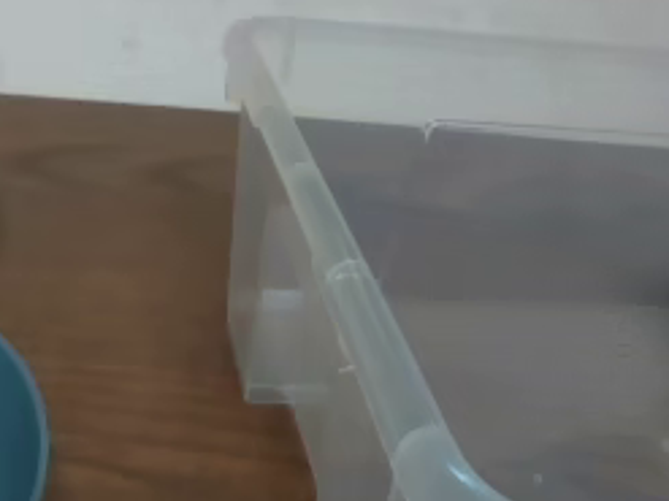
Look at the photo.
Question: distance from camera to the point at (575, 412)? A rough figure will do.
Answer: 41 centimeters.

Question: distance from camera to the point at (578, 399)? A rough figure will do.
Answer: 41 centimeters.

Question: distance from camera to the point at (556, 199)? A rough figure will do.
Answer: 43 centimeters.

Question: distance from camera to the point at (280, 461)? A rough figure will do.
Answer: 34 centimeters.

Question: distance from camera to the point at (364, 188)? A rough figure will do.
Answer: 40 centimeters.

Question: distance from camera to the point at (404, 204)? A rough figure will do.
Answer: 41 centimeters.

